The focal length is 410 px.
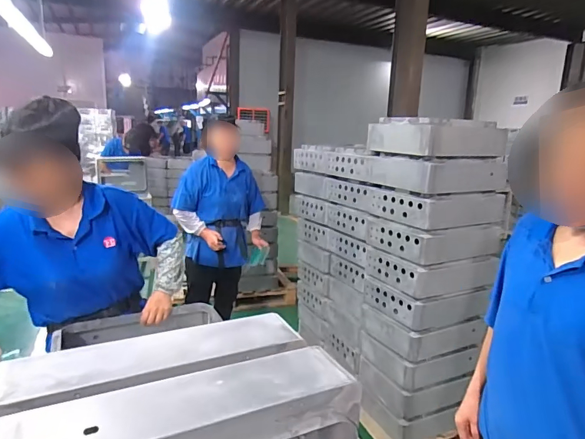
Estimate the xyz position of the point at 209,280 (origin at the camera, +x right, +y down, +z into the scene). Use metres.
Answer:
(-0.472, 0.346, 2.349)

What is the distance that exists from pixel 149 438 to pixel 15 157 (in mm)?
945

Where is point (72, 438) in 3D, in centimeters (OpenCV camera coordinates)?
(-24.1, 23.9, 45.3)

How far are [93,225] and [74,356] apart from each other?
0.648 meters

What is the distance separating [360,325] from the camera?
6.302 feet

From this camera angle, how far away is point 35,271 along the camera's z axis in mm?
1136

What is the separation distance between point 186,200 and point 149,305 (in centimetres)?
102.6

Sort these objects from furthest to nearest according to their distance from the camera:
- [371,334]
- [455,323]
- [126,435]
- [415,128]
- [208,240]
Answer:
[208,240], [371,334], [455,323], [415,128], [126,435]

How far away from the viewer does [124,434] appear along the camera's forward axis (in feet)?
1.523

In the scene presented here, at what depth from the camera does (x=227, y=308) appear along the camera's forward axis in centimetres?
247.0

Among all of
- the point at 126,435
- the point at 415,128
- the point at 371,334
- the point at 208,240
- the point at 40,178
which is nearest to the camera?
the point at 126,435

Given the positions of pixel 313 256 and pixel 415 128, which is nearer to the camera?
pixel 415 128

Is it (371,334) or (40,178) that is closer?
(40,178)

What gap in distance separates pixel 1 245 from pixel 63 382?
0.762 m

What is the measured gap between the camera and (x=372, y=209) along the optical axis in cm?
179.0

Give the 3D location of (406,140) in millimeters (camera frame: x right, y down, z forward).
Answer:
(425, -294, 1535)

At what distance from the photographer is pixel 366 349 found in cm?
188.6

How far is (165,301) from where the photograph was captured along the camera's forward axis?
4.142 ft

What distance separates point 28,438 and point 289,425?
299 mm

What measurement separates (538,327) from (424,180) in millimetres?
805

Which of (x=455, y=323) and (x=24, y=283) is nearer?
(x=24, y=283)

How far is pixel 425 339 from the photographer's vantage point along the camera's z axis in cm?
160.8

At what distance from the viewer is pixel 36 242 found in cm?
111.8
